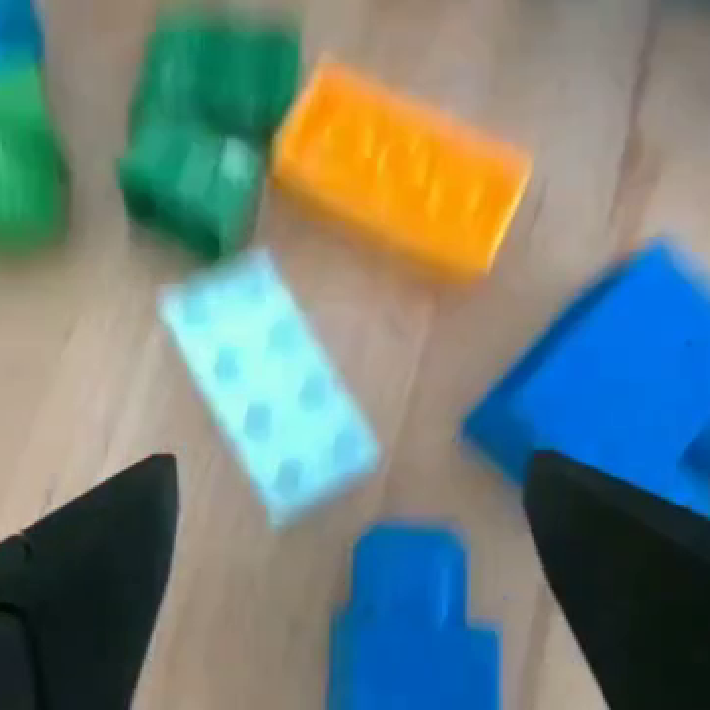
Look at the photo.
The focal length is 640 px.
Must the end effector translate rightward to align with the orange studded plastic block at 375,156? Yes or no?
yes

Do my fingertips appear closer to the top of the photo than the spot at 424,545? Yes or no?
Yes.

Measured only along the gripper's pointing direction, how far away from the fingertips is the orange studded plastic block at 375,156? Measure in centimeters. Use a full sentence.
In the pointing direction, the distance still to close between the jaws and the orange studded plastic block at 375,156 is 9.3 centimeters.

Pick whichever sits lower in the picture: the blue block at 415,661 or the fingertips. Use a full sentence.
The blue block at 415,661 is lower in the picture.

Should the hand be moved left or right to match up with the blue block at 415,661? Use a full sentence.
Relative to the end effector, the blue block at 415,661 falls on the right.

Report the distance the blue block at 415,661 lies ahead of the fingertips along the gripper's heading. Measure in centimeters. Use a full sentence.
Counting only the direction the gripper points, the blue block at 415,661 is ahead of the jaw tips by 0.9 centimeters.

